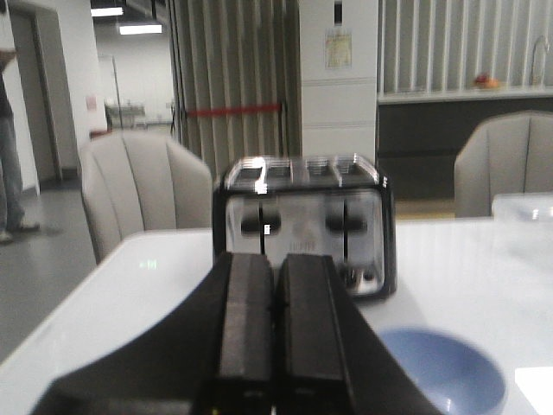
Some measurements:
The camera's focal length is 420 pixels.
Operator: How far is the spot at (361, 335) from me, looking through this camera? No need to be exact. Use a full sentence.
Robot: From the viewpoint of this photo, the spot at (361, 335) is 8 cm away.
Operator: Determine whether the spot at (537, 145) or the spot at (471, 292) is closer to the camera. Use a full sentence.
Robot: Out of the spot at (537, 145) and the spot at (471, 292), closest to the camera is the spot at (471, 292).
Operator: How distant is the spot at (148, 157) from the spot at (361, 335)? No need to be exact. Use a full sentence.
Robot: The spot at (361, 335) and the spot at (148, 157) sit about 160 cm from each other.
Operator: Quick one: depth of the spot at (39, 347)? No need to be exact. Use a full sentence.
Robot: The distance between the lens and the spot at (39, 347) is 53 cm.
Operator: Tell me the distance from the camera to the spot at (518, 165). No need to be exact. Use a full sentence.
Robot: The camera is separated from the spot at (518, 165) by 172 cm.
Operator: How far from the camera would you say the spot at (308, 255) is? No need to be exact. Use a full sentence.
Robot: The scene depth at the spot at (308, 255) is 11 cm.
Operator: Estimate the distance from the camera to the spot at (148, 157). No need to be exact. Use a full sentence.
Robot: From the viewpoint of this photo, the spot at (148, 157) is 160 cm away.
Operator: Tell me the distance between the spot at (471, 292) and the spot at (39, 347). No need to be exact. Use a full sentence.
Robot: In the real scene, the spot at (471, 292) and the spot at (39, 347) are separated by 59 cm, point to point.
